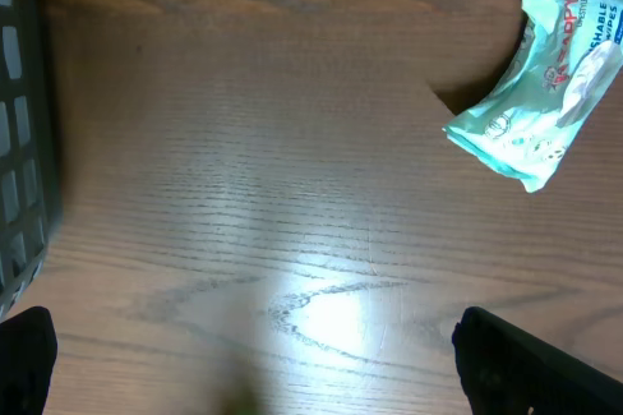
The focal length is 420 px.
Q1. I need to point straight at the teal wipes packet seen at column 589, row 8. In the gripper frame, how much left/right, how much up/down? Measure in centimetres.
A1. 16.3 centimetres right; 6.2 centimetres up

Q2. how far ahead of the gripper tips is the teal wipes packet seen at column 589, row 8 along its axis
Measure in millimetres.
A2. 144 millimetres

